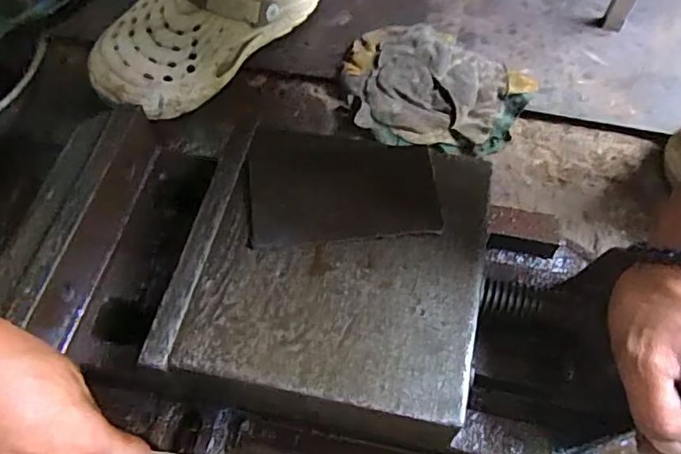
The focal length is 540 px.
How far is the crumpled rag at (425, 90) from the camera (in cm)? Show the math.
Edges: (343, 57), (510, 139)
Actual size: about 17.8 cm
Apparent size = sqrt((510 - 343)^2 + (139 - 57)^2) = 186 px
Distance from the camera = focal length * actual size / apparent size = 540 * 17.8 / 186 = 51.7 cm
